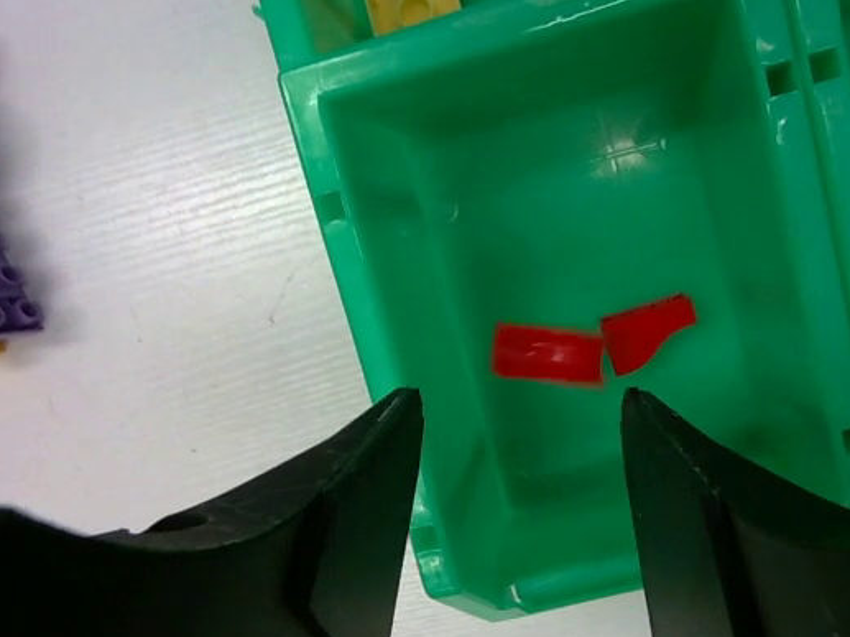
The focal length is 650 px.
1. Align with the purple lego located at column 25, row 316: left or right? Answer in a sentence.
With respect to the fingers, the purple lego located at column 25, row 316 is located on the left.
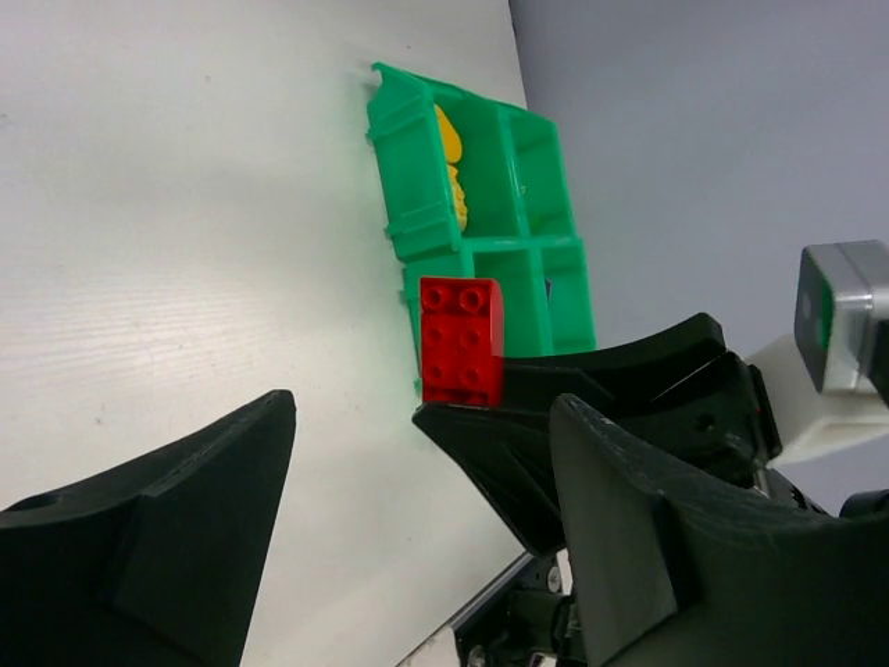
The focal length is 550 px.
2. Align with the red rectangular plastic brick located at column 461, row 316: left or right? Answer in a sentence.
With respect to the fingers, the red rectangular plastic brick located at column 461, row 316 is located on the right.
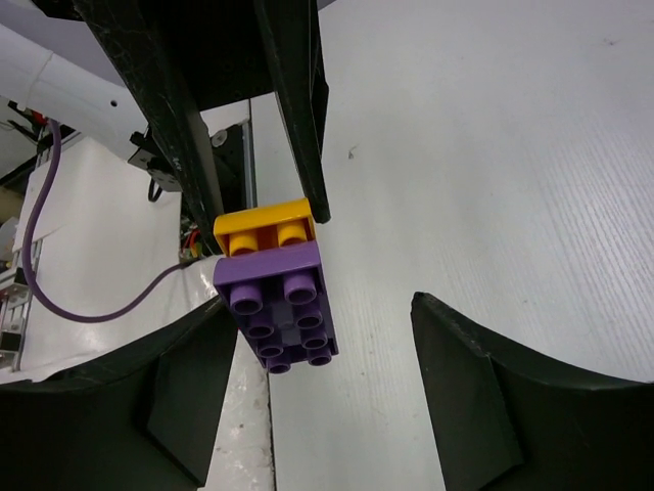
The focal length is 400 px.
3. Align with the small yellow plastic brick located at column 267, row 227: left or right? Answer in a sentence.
With respect to the fingers, the small yellow plastic brick located at column 267, row 227 is located on the left.
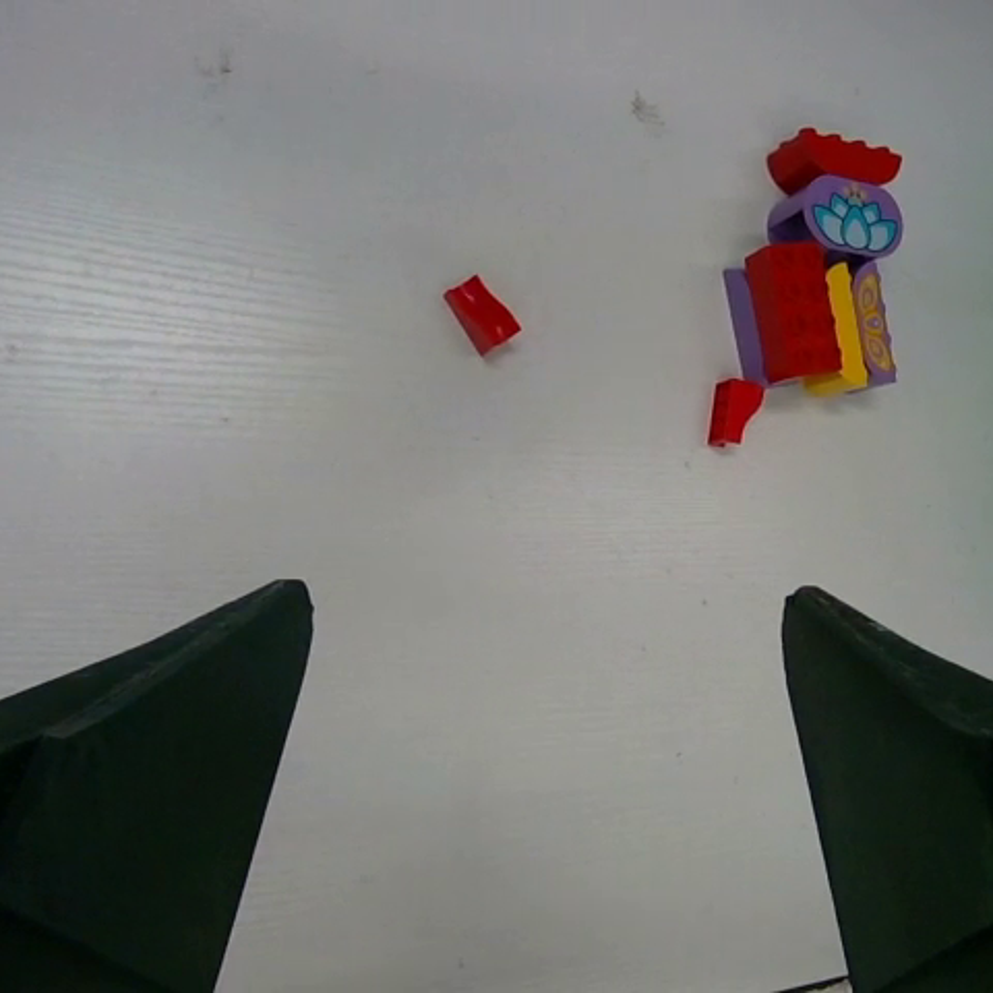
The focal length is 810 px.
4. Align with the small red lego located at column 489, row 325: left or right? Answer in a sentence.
With respect to the fingers, the small red lego located at column 489, row 325 is located on the left.
